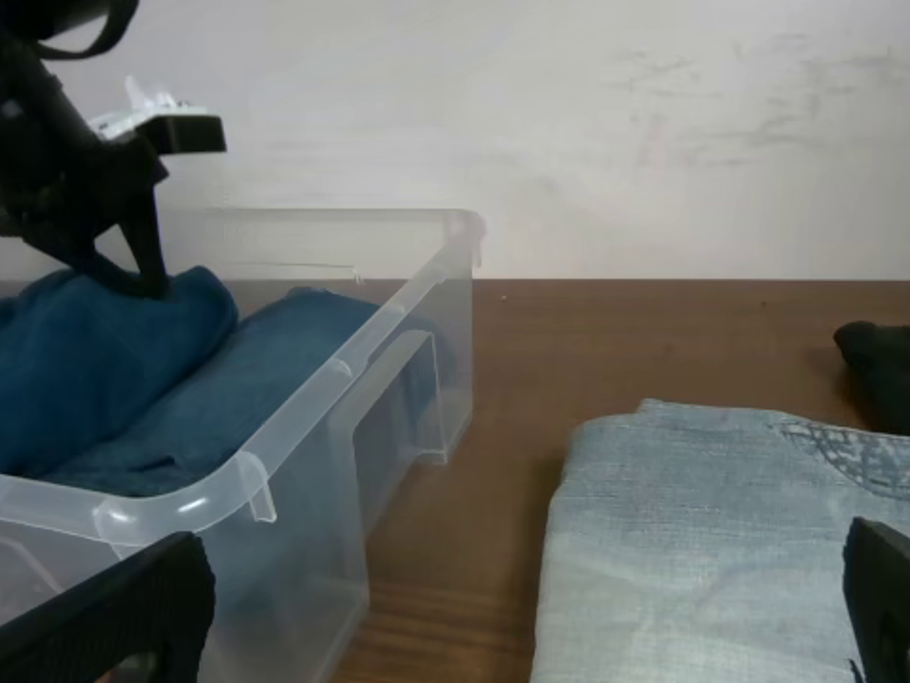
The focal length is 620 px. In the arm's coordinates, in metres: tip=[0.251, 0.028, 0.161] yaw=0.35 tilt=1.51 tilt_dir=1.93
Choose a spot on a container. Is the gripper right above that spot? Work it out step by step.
Container: at (8, 537)
Where the gripper would land: below the picture
Error right in the picture ≈ -0.165 m
Error up in the picture ≈ 0.075 m
Picture right, in the arm's axes = (cos(yaw), sin(yaw)) = (cos(0.35), sin(0.35)) = (0.939, 0.343)
Picture up, in the arm's axes = (-sin(yaw), cos(yaw)) = (-0.343, 0.939)
Move = error right × picture right + error up × picture up = -0.165 × (0.939, 0.343) + 0.075 × (-0.343, 0.939) = (-0.181, 0.014) m
New position = tip + move = (0.251, 0.028) + (-0.181, 0.014) = (0.070, 0.042) m
Length of the move = √((-0.181)² + 0.014²) = 0.182 m
Lined up (within 0.02 m)? 0.182 ≥ 0.02, so no
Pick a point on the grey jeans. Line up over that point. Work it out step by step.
Grey jeans: at (711, 496)
Where the gripper would land: below the picture
Error right in the picture ≈ 0.084 m
Error up in the picture ≈ 0.142 m
Picture right, in the arm's axes = (cos(yaw), sin(yaw)) = (cos(0.35), sin(0.35)) = (0.939, 0.343)
Picture up, in the arm's axes = (-sin(yaw), cos(yaw)) = (-0.343, 0.939)
Move = error right × picture right + error up × picture up = 0.084 × (0.939, 0.343) + 0.142 × (-0.343, 0.939) = (0.030, 0.162) m
New position = tip + move = (0.251, 0.028) + (0.030, 0.162) = (0.281, 0.190) m
Length of the move = √(0.030² + 0.162²) = 0.165 m
Lined up already (within 0.02 m)? 0.165 ≥ 0.02, so no
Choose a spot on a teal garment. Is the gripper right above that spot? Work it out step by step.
Teal garment: at (38, 369)
Where the gripper would land: below the picture
Error right in the picture ≈ -0.268 m
Error up in the picture ≈ 0.225 m
Picture right, in the arm's axes = (cos(yaw), sin(yaw)) = (cos(0.35), sin(0.35)) = (0.939, 0.343)
Picture up, in the arm's axes = (-sin(yaw), cos(yaw)) = (-0.343, 0.939)
Move = error right × picture right + error up × picture up = -0.268 × (0.939, 0.343) + 0.225 × (-0.343, 0.939) = (-0.329, 0.119) m
New position = tip + move = (0.251, 0.028) + (-0.329, 0.119) = (-0.078, 0.147) m
Length of the move = √((-0.329)² + 0.119²) = 0.350 m
Lined up (within 0.02 m)? 0.350 ≥ 0.02, so no
